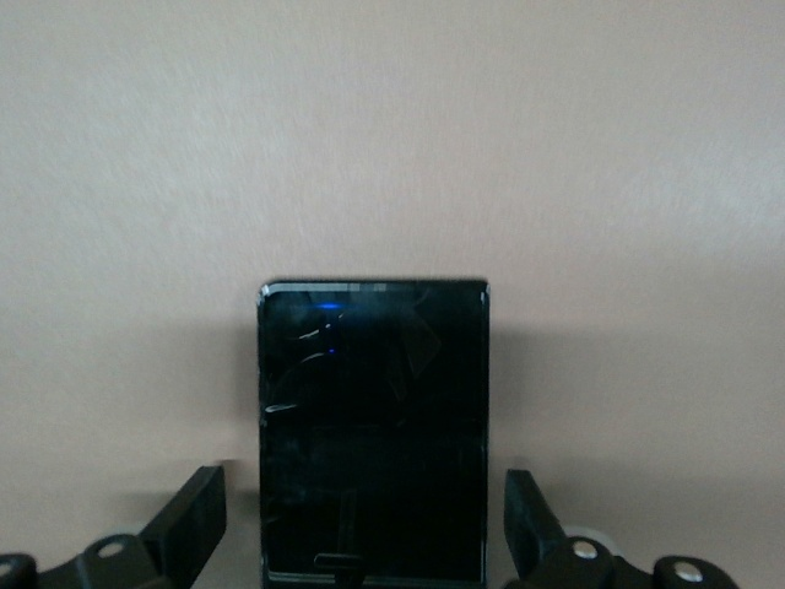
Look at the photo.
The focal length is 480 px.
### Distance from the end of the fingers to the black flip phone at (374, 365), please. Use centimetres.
5.0 centimetres.

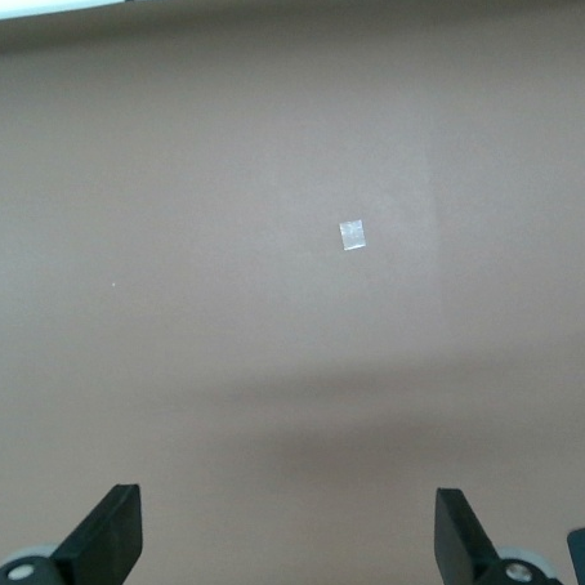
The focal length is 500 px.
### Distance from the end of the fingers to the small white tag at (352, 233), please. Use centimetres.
41.7 centimetres.

